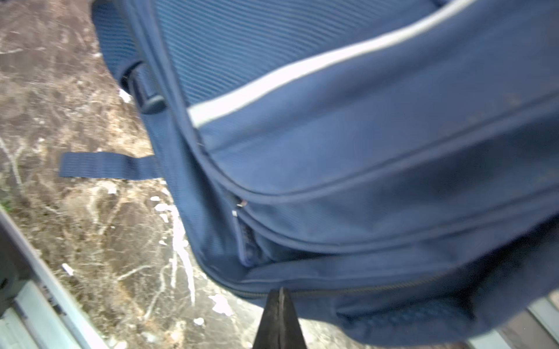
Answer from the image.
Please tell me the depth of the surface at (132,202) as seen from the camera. Around 193 millimeters
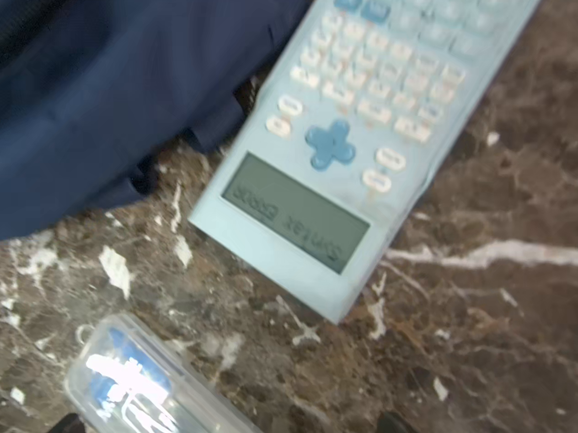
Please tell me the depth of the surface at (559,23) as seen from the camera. Around 165 millimeters
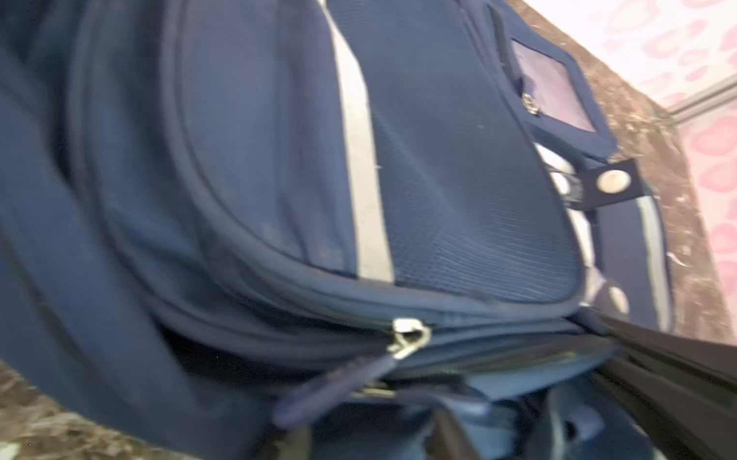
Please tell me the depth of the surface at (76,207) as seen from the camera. Around 83 millimeters
